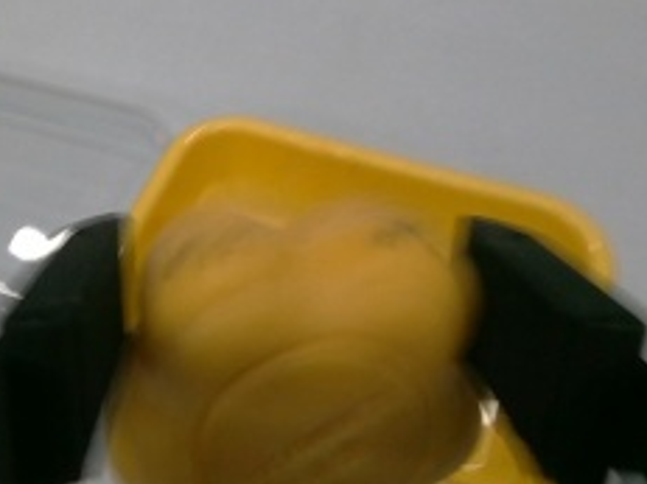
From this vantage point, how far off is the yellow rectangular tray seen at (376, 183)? 18.5 cm
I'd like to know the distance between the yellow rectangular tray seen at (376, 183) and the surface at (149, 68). 12.4 cm
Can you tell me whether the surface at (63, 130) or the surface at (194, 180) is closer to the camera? The surface at (194, 180)
